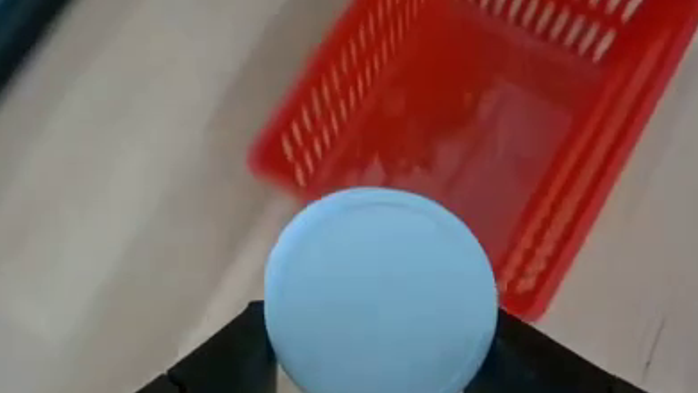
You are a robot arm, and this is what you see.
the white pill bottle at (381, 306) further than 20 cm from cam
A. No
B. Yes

A

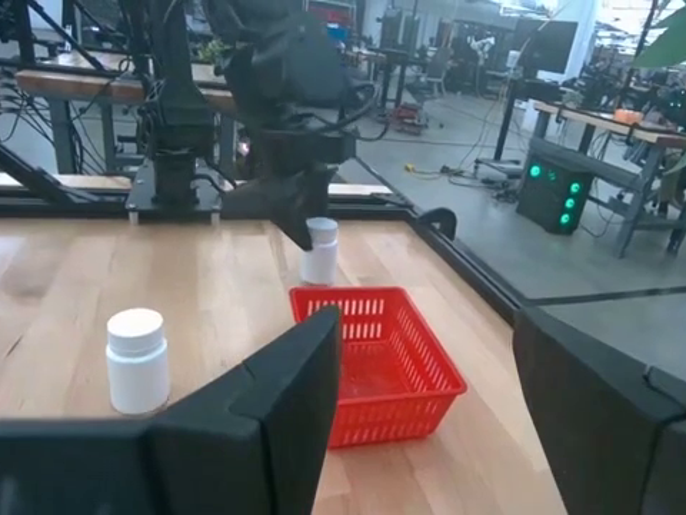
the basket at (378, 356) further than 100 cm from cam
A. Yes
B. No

B

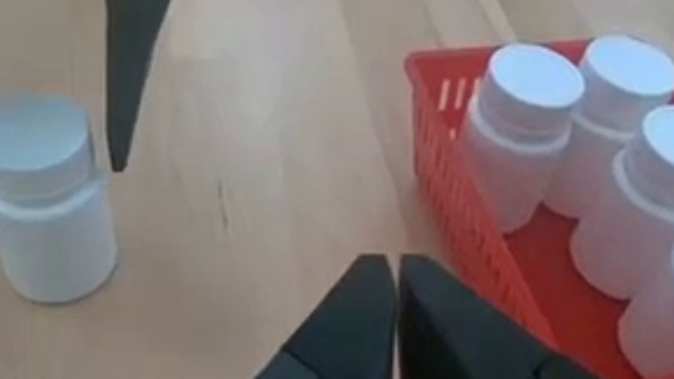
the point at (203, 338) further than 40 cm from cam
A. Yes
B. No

B

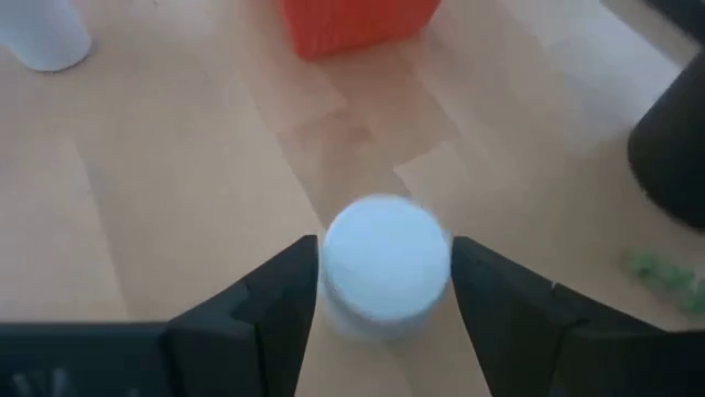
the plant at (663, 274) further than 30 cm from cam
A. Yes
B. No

B

